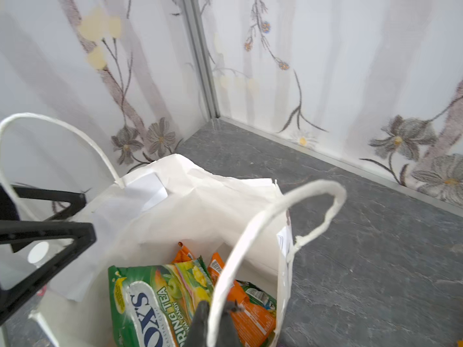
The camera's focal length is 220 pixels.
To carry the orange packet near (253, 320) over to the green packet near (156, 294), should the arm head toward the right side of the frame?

No

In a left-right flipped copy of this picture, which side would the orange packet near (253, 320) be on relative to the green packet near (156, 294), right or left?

Left

